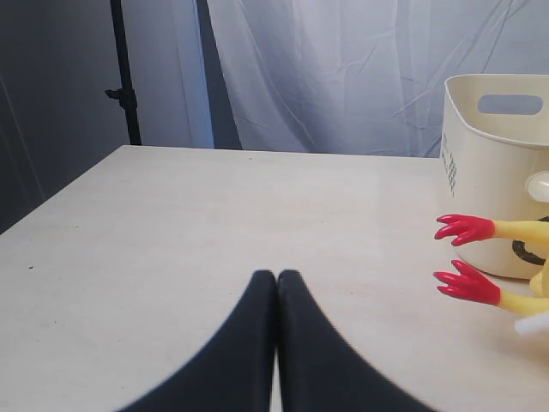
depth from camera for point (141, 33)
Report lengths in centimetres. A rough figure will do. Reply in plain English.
The depth of point (141, 33) is 104 cm.

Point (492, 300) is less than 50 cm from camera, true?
Yes.

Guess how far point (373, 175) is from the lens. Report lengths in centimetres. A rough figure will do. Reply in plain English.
The camera sees point (373, 175) at a depth of 62 cm.

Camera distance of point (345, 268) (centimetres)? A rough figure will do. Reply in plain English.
From the viewpoint of this photo, point (345, 268) is 44 cm away.

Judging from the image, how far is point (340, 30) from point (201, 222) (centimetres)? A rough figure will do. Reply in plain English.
A string stretched from point (340, 30) to point (201, 222) would measure 47 cm.

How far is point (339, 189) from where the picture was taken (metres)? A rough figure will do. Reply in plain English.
Point (339, 189) has a depth from the camera of 0.59 m.

